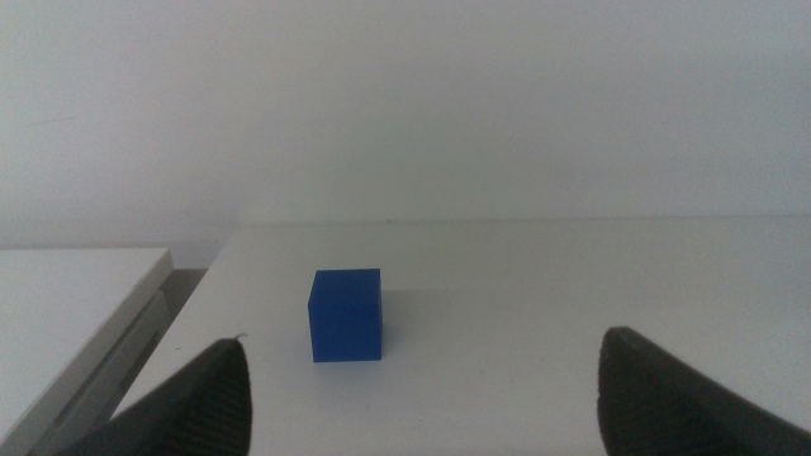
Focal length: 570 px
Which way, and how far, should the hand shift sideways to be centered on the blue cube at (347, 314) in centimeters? Left: 4.4 cm.
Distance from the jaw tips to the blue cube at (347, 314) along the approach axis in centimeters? 25.8 cm.
